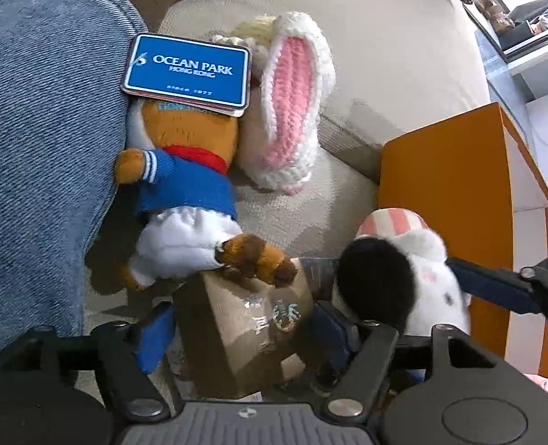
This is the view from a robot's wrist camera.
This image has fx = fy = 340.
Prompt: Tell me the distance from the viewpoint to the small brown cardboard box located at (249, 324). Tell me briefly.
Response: 0.133 m from the camera.

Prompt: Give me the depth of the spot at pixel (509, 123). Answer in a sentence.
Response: It's roughly 0.206 m from the lens.

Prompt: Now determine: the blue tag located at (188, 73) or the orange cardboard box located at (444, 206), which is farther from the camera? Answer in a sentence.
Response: It's the orange cardboard box.

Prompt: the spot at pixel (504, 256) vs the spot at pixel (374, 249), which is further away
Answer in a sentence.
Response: The spot at pixel (504, 256) lies farther out.

